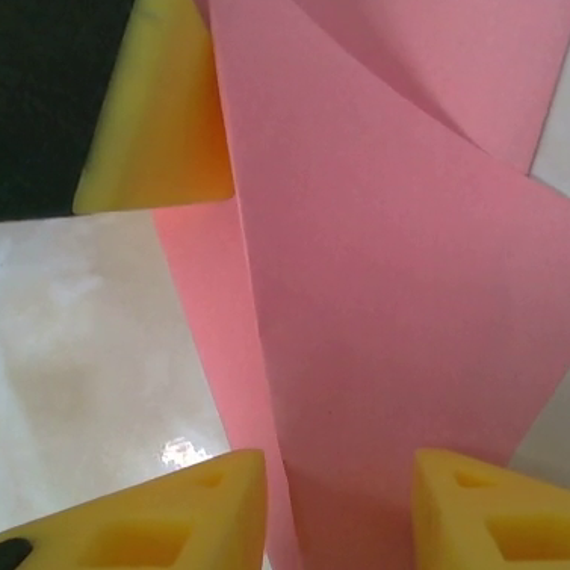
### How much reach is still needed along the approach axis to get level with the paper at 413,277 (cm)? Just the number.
2.1

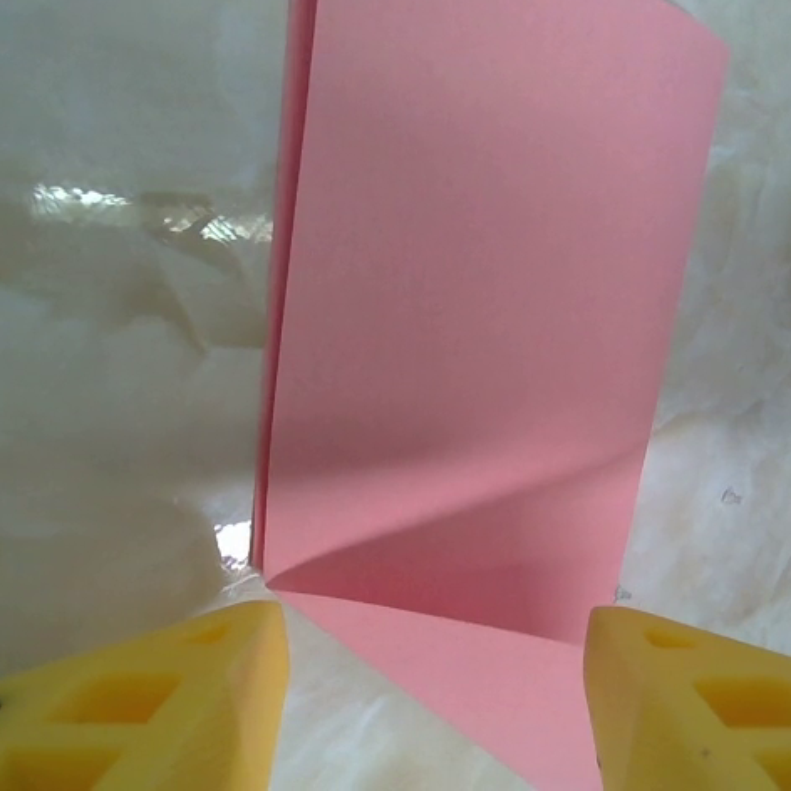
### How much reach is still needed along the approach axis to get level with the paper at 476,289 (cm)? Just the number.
4.1

